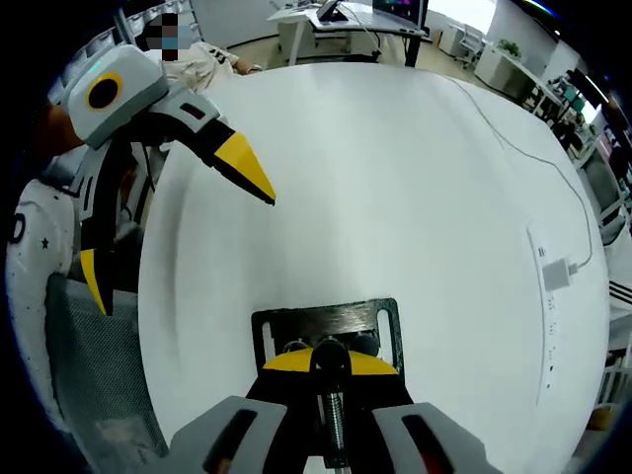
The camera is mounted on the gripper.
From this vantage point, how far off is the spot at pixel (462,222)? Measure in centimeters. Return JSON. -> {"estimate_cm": 21.2}
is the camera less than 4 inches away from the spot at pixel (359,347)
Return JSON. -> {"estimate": false}
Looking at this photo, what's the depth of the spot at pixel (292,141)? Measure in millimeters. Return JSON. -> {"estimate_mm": 250}
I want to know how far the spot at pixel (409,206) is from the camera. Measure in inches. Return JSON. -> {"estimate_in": 8.6}
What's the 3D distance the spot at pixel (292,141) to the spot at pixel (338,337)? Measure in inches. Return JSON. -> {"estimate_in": 9.4}
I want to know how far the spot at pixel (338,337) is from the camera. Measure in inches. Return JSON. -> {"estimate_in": 5.5}
